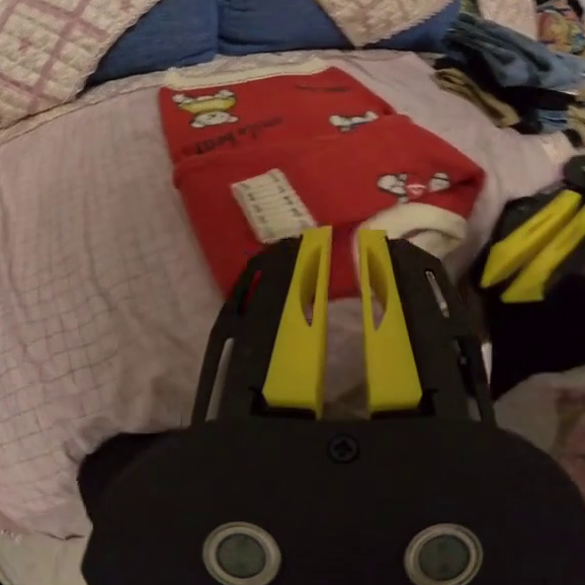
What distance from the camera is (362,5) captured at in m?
0.545

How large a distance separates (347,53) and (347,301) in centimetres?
82.6

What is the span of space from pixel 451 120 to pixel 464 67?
1.176 feet

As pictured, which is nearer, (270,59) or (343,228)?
(343,228)

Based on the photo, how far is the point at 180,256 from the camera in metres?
0.309

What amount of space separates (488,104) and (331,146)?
2.015 feet

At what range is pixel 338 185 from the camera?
0.365 meters

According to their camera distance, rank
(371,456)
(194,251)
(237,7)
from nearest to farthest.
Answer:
(371,456) < (194,251) < (237,7)

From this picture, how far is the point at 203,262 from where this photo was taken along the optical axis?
0.310m

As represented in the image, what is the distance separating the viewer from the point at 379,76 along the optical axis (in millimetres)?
595

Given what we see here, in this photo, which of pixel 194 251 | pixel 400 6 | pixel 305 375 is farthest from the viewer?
pixel 400 6

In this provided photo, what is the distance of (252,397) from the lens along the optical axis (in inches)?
2.80

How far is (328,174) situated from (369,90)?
12.81 inches

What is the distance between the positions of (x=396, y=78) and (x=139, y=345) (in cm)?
84.5

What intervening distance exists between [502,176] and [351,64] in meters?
0.519

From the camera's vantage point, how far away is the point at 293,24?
558mm

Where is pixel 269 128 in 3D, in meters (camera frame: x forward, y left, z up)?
(0.418, 0.046, 0.265)

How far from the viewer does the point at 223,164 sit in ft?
1.127

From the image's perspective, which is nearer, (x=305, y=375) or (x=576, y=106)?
(x=305, y=375)

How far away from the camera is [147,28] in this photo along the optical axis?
1.376 feet

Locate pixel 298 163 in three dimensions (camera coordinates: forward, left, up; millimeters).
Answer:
(371, -4, 178)

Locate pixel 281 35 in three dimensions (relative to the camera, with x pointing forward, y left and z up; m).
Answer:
(0.583, 0.065, 0.696)

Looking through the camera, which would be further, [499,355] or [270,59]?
[270,59]
